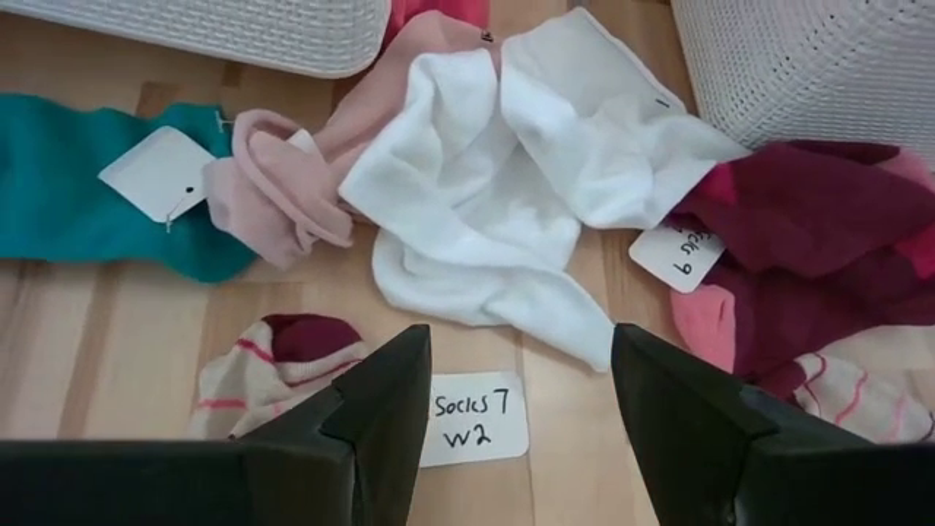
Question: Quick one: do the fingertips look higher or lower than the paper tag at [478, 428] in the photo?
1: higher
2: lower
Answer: 1

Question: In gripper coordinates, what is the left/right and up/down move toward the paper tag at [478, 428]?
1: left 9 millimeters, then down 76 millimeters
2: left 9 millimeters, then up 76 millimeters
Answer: 1

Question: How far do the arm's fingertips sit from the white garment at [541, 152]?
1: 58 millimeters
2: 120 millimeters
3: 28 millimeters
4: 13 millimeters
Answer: 2

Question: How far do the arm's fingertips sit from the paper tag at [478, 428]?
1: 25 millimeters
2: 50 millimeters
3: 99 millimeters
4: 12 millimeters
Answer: 3

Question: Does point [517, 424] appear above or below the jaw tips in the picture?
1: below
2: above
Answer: 1

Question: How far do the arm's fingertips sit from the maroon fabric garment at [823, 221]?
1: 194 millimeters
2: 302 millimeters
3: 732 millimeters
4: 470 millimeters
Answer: 1

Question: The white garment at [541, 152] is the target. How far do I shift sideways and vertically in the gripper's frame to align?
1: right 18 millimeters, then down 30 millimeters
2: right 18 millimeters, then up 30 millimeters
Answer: 2

